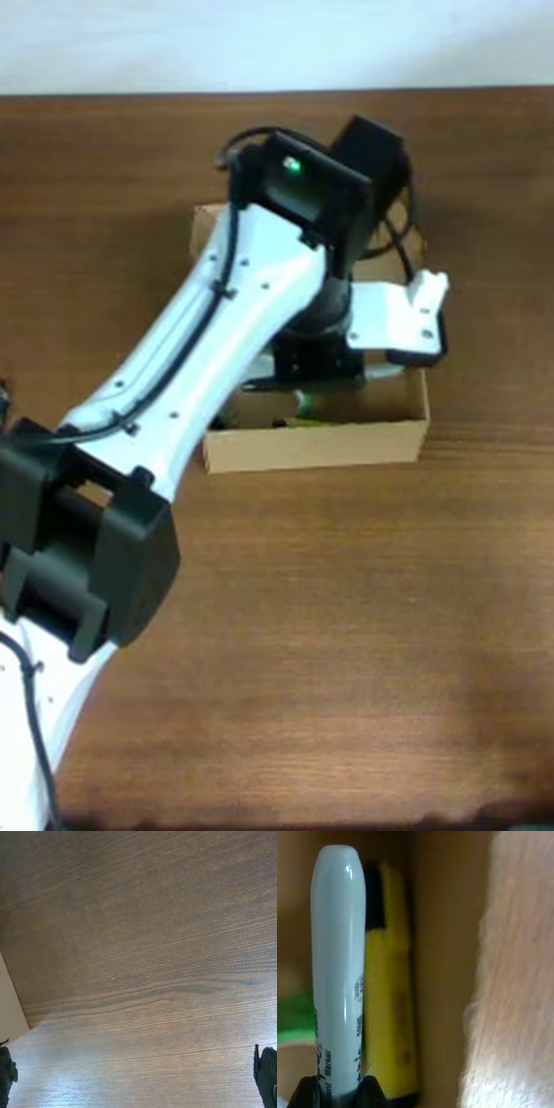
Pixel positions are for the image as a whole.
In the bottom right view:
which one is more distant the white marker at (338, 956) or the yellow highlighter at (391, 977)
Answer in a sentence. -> Checking the white marker at (338, 956) against the yellow highlighter at (391, 977), the farther from the camera turns out to be the yellow highlighter.
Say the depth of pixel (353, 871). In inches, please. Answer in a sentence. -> Pixel (353, 871) sits 2.6 in from the camera.
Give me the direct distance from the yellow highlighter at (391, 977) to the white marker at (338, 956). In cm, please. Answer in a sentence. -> The white marker at (338, 956) lies at a distance from the yellow highlighter at (391, 977) of about 7.8 cm.
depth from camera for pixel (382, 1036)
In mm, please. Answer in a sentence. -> From where the picture was taken, pixel (382, 1036) is about 146 mm away.
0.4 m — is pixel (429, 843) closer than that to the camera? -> Yes.
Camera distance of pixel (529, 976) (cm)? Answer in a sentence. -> From the viewpoint of this photo, pixel (529, 976) is 22.3 cm away.
